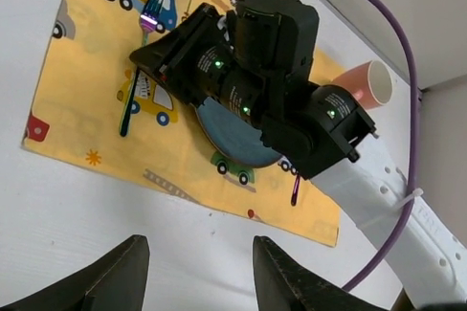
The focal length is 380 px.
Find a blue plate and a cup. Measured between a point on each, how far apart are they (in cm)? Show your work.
Blue plate: pixel (231, 134), depth: about 56.3 cm
Cup: pixel (368, 83), depth: about 63.3 cm
Difference across the image: about 25.8 cm
Depth difference = 63.3 - 56.3 = 7.0 cm
Total distance = sqrt(difference across the image^2 + depth difference^2) = sqrt(25.8^2 + 7.0^2) = 26.7 cm
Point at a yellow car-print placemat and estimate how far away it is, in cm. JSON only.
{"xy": [166, 155], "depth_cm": 50.4}
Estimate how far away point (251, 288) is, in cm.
58.3
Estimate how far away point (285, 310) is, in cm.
8.5
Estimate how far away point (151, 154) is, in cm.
49.1
